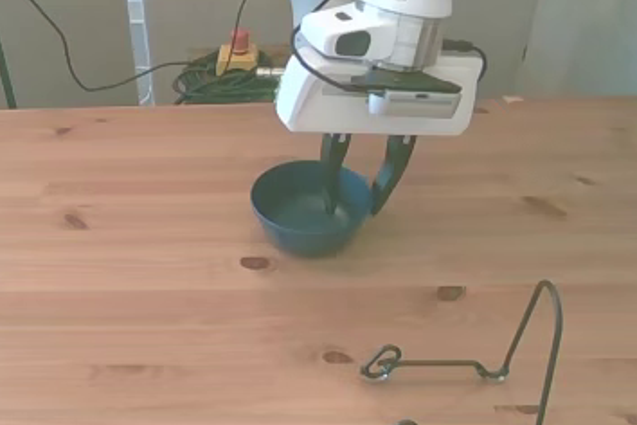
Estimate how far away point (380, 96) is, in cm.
66.3
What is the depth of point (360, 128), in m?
0.674
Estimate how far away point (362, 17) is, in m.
0.630
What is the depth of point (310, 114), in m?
0.653
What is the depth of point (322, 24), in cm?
63.7
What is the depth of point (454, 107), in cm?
68.9
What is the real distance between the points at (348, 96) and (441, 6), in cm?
11.3
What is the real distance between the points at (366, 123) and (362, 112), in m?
0.013
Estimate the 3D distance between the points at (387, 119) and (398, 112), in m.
0.012
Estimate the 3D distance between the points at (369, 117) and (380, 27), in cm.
9.5
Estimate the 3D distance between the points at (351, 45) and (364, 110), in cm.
7.6
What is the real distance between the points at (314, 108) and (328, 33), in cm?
7.3
